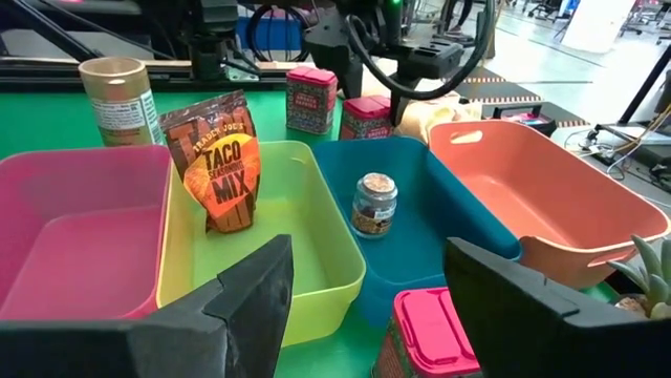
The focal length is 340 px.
From the fingertips, the distance to the yellow bin @ column 297, row 208 comes to 246 mm.
From the fingertips, the distance to the Taco Mix packet @ column 208, row 129 comes to 197 mm.
